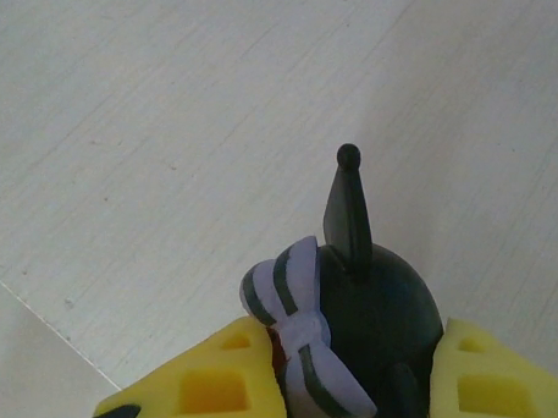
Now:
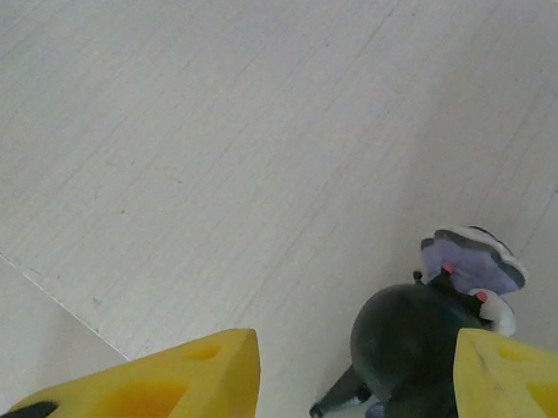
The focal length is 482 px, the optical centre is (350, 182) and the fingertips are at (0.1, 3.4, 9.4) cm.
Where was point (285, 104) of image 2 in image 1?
[299, 87]
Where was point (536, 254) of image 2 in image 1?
out of view
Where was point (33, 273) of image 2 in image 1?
out of view
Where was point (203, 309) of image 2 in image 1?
[197, 318]
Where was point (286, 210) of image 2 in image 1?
[297, 208]
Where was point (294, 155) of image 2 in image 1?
[308, 146]
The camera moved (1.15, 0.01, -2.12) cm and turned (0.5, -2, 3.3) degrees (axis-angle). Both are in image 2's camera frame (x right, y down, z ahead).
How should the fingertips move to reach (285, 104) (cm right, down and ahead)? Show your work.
Match in image 1: (299, 87)
Lens distortion: small
With the camera's turn undone = (299, 87) rotated by (-0.5, 2, -3.3) degrees = (311, 94)
Shift in x = 311 − 285 = 26 px
Pixels from centre = 311 − 350 = -39 px
Depth = (focal length × move right − pixels from centre × move ahead) / shift = (482 × 1.15 − (-39) × (-2.12)) / 26 = (554.3 − 82.68) / 26 = 471.62 / 26 = 18.1 cm
Right of the camera = (x − centre x) × depth / focal length = (285 − 350) × 18.1 / 482 = -2.4 cm
Down from the camera = (y − centre y) × depth / focal length = (104 − 182) × 18.1 / 482 = -2.9 cm
Offset = (right, down, depth) − fingertips = (-2.4, -2.9, 18.1) − (0.1, 3.4, 9.4) = (-2.5, -6.3, 8.7) cm
Between the fingers? no
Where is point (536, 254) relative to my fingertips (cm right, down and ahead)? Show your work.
Match in image 1: out of view, so can't triangulate
Estimated depth ≈ 15.3 cm
Right of the camera = (x − centre x) × depth / focal length = (536 − 350) × 15.3 / 482 = 5.9 cm
Down from the camera = (y − centre y) × depth / focal length = (254 − 182) × 15.3 / 482 = 2.3 cm
Offset = (right, down, depth) − fingertips = (5.9, 2.3, 15.3) − (0.1, 3.4, 9.4) = (5.8, -1.1, 5.9) cm
Between the fingers? no
